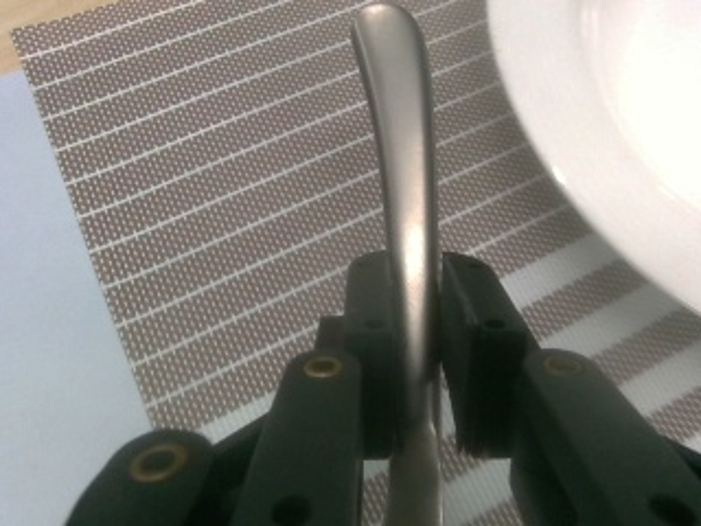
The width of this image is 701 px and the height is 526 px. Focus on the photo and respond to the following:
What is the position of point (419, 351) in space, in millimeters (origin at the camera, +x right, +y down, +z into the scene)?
(13, 17, 89)

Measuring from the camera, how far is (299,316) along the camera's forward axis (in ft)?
0.477

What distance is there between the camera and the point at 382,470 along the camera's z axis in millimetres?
122

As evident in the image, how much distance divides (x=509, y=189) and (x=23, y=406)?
161mm

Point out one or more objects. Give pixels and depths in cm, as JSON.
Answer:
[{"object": "fork handle", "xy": [404, 165], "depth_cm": 9.5}, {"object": "plate", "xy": [673, 132], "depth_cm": 15.5}]

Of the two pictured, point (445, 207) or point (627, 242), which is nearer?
point (627, 242)

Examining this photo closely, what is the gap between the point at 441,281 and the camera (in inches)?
3.65

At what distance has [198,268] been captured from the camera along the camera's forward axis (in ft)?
0.489

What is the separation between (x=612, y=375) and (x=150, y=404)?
13.7cm

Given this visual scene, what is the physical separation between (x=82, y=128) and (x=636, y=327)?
19.1 cm

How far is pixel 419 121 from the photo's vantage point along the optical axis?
0.318ft

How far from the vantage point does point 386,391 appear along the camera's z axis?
0.074 m

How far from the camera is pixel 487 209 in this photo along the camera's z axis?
155mm

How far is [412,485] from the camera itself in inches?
3.39

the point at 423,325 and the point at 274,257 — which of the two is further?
the point at 274,257

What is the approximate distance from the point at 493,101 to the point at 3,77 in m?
0.169

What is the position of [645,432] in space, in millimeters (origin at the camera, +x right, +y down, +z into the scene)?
(35, 20, 55)
